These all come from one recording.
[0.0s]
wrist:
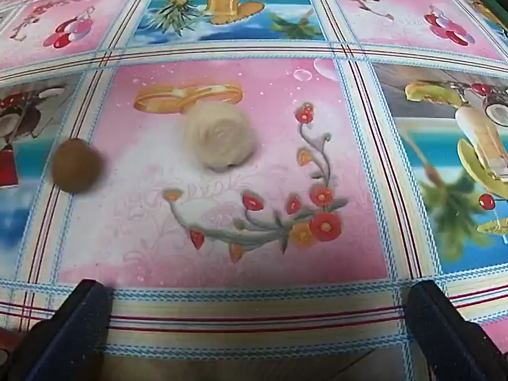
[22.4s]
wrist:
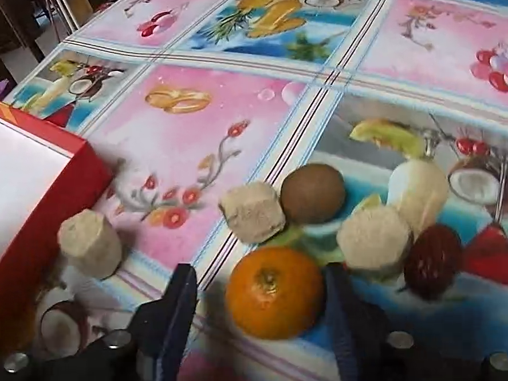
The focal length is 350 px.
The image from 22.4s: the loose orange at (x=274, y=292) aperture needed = 0.031 m
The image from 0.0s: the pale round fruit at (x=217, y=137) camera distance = 0.153 m
